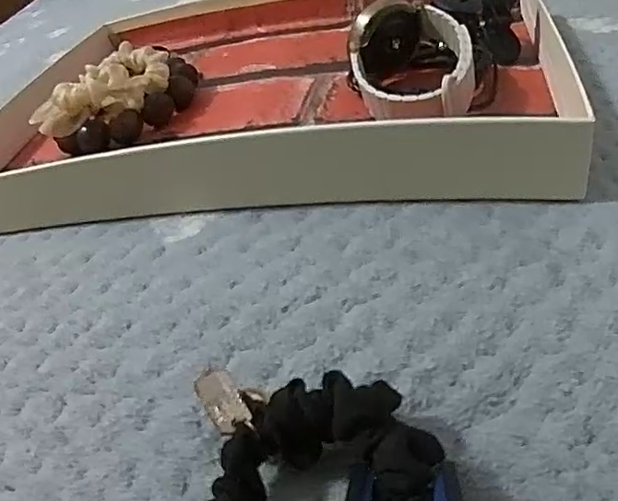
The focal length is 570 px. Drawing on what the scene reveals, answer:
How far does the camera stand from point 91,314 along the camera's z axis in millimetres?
201

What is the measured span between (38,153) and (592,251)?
321 mm

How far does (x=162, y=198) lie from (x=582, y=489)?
18.8 centimetres

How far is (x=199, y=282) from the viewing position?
199mm

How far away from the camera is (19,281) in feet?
0.76

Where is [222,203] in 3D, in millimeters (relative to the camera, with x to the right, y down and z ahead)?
(-35, -19, 227)

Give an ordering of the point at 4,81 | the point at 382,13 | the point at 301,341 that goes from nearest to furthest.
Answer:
the point at 301,341
the point at 382,13
the point at 4,81

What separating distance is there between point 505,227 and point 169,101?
200 millimetres

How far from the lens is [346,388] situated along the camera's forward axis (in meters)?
0.13

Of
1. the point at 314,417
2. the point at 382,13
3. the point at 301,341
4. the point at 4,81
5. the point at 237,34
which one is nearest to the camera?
the point at 314,417

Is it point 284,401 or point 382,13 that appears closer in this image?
point 284,401

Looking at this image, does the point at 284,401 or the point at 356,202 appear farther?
the point at 356,202

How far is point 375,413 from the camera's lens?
0.402ft

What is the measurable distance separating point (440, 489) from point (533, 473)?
0.04 metres

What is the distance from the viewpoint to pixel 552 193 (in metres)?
0.19

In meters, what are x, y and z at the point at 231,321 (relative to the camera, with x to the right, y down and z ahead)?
(-0.025, 0.022, 0.181)

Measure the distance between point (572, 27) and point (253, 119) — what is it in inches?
8.91

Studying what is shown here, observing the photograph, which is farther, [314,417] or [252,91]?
[252,91]

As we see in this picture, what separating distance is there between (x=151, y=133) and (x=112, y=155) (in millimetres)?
88

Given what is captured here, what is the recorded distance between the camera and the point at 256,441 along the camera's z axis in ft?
0.42

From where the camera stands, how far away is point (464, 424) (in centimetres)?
13.5

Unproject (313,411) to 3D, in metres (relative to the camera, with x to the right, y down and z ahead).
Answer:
(0.001, 0.036, 0.126)

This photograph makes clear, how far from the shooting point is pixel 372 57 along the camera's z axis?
0.27 metres
